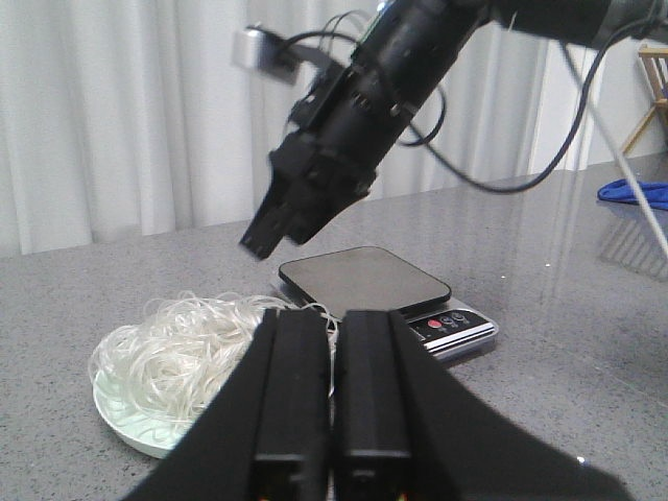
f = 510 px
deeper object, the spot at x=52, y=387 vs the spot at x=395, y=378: The spot at x=52, y=387
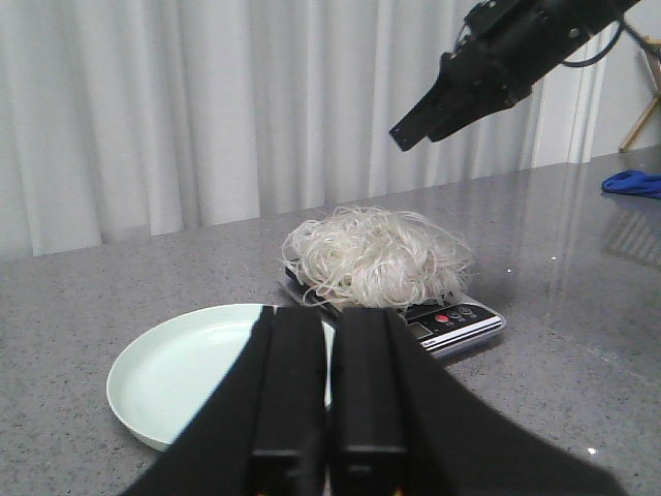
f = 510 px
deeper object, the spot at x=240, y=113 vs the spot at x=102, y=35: The spot at x=240, y=113
